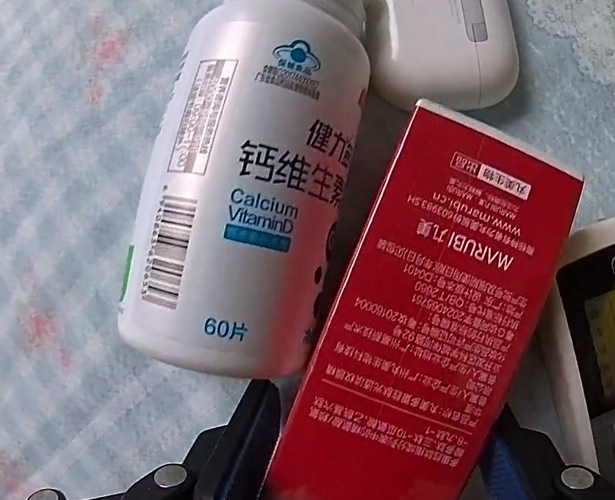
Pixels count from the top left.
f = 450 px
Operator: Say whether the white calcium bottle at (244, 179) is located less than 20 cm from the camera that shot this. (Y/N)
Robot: Y
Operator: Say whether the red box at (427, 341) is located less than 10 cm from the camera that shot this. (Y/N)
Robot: Y
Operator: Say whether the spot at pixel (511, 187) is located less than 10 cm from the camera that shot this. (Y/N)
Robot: Y
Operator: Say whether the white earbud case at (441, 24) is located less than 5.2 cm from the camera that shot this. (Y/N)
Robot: N
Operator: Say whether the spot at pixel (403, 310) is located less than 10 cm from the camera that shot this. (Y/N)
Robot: Y
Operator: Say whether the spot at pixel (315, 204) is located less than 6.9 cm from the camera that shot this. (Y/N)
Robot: N
